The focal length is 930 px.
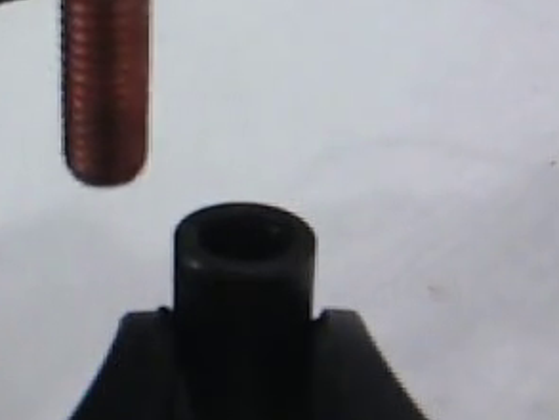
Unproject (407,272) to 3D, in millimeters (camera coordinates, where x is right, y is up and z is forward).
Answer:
(47, -23, 354)

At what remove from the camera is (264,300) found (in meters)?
0.106

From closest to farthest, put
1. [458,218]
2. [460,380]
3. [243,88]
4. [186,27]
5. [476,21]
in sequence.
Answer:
[460,380] → [458,218] → [476,21] → [243,88] → [186,27]

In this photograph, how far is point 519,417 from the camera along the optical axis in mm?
305

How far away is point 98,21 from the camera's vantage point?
7.9cm

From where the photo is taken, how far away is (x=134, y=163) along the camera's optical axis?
3.44 inches

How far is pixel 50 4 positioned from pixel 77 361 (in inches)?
11.28

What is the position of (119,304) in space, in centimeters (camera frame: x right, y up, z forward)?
(-7.2, -4.2, 42.3)

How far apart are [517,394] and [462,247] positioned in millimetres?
60

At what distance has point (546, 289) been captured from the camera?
0.323 meters

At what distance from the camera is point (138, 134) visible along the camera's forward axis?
8.6 centimetres

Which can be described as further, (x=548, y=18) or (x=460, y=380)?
(x=548, y=18)

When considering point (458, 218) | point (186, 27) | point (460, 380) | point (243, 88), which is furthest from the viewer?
point (186, 27)

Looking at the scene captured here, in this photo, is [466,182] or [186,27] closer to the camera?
[466,182]

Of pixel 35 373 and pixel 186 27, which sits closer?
pixel 35 373

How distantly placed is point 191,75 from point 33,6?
190 millimetres

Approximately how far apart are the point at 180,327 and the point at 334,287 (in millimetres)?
259

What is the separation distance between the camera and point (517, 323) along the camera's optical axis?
0.322 m

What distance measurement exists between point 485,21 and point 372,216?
0.333 ft

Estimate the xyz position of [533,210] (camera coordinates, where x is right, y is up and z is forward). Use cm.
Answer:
(9.1, 0.0, 34.1)

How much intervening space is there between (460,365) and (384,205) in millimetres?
78

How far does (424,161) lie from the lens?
1.240ft

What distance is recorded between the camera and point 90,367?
41.1cm
